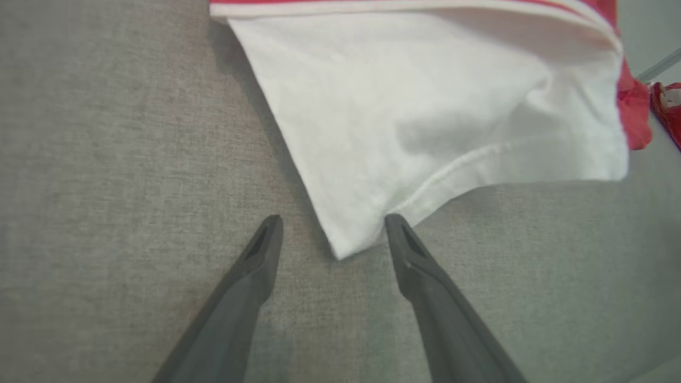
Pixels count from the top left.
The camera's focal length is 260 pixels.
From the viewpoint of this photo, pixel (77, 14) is one hundred three millimetres away.
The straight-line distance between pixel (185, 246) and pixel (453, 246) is one hundred sixteen millimetres.
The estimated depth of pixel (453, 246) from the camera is one hundred twenty-eight millimetres.
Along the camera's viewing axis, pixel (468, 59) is one hundred nine millimetres out.
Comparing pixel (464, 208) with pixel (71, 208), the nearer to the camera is pixel (71, 208).
